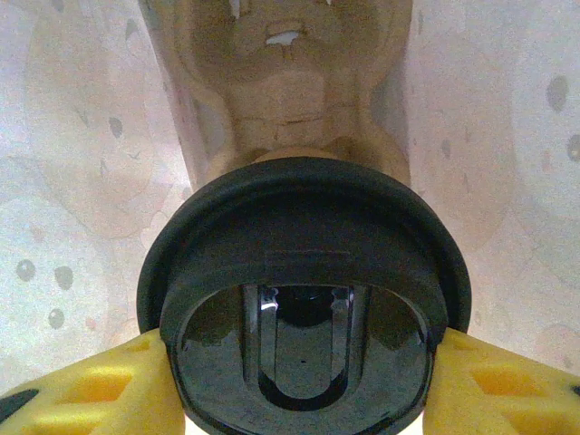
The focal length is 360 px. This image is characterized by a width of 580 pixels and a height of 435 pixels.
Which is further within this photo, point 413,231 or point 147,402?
point 413,231

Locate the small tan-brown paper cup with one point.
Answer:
(299, 152)

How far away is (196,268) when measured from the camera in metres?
0.07

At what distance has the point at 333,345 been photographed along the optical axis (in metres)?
0.08

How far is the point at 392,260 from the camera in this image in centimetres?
7.3

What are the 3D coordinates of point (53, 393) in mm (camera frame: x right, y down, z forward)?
(-43, 31, 63)

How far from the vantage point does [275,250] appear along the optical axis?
71 mm

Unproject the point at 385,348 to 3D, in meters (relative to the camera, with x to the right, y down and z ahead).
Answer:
(0.021, 0.030, 0.080)

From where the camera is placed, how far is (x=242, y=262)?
70 mm

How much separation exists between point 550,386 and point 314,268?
0.153ft

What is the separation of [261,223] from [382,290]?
0.03 meters

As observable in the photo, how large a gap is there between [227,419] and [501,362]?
0.210ft

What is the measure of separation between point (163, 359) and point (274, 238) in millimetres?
35

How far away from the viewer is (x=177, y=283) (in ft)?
0.25

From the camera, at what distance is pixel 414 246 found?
8.3 centimetres

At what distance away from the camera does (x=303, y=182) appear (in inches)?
3.18

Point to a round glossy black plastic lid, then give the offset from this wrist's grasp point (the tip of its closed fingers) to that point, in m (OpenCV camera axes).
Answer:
(304, 299), offset (0.001, -0.018, -0.016)
